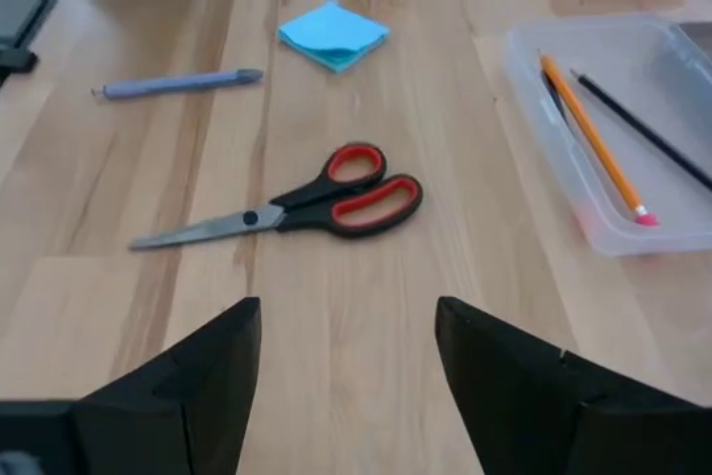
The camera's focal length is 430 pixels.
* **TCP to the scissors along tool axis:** 177 millimeters
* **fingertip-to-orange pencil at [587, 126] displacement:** 201 millimeters right, 24 millimeters up, 234 millimeters forward
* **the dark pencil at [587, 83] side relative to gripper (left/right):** right
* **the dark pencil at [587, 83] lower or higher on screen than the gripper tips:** higher
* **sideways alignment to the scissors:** 7 millimeters left
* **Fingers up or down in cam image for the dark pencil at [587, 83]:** up
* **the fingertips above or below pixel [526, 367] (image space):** above
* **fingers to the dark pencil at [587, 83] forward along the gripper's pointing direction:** 283 millimeters
